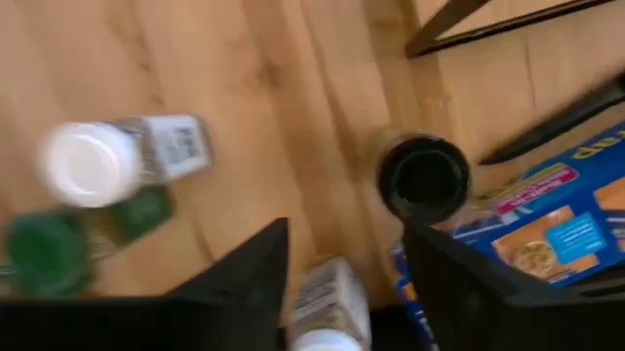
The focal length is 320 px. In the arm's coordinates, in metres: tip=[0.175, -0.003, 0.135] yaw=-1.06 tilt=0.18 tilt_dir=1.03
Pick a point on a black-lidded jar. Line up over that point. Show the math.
Black-lidded jar: at (425, 177)
Spot straight below the gripper: (348, 162)
Error right in the image ~ 0.035 m
Error up in the image ~ 0.010 m (as if seen from straight overhead; perspective puts the point's pixel below the landing spot)
Image right, in the arm's axes = (cos(yaw), sin(yaw)) = (cos(-1.06), sin(-1.06)) = (0.489, -0.872)
Image up, in the arm's axes = (-sin(yaw), cos(yaw)) = (0.872, 0.489)
Move = error right * image right + error up * image up = 0.035 * (0.489, -0.872) + 0.010 * (0.872, 0.489) = (0.026, -0.026) m
Goal = tip + move = (0.175, -0.003) + (0.026, -0.026) = (0.201, -0.029) m
Distance to move = sqrt(0.026**2 + (-0.026)**2) = 0.037 m
Lined up to begin with (within 0.02 m)? 0.037 >= 0.02, so no
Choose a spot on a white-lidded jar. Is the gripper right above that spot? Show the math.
White-lidded jar: at (93, 162)
Spot straight below the gripper: (348, 162)
Error right in the image ~ -0.134 m
Error up in the image ~ 0.013 m
Image right, in the arm's axes = (cos(yaw), sin(yaw)) = (cos(-1.06), sin(-1.06)) = (0.489, -0.872)
Image up, in the arm's axes = (-sin(yaw), cos(yaw)) = (0.872, 0.489)
Move = error right * image right + error up * image up = -0.134 * (0.489, -0.872) + 0.013 * (0.872, 0.489) = (-0.054, 0.123) m
Goal = tip + move = (0.175, -0.003) + (-0.054, 0.123) = (0.121, 0.120) m
Distance to move = sqrt((-0.054)**2 + 0.123**2) = 0.134 m
Lined up (within 0.02 m)? 0.134 >= 0.02, so no
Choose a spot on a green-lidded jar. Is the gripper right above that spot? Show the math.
Green-lidded jar: at (44, 253)
Spot straight below the gripper: (348, 162)
Error right in the image ~ -0.171 m
Error up in the image ~ -0.039 m
Image right, in the arm's axes = (cos(yaw), sin(yaw)) = (cos(-1.06), sin(-1.06)) = (0.489, -0.872)
Image up, in the arm's axes = (-sin(yaw), cos(yaw)) = (0.872, 0.489)
Move = error right * image right + error up * image up = -0.171 * (0.489, -0.872) + (-0.039) * (0.872, 0.489) = (-0.118, 0.130) m
Goal = tip + move = (0.175, -0.003) + (-0.118, 0.130) = (0.057, 0.127) m
Distance to move = sqrt((-0.118)**2 + 0.130**2) = 0.176 m
Lined up (within 0.02 m)? 0.176 >= 0.02, so no
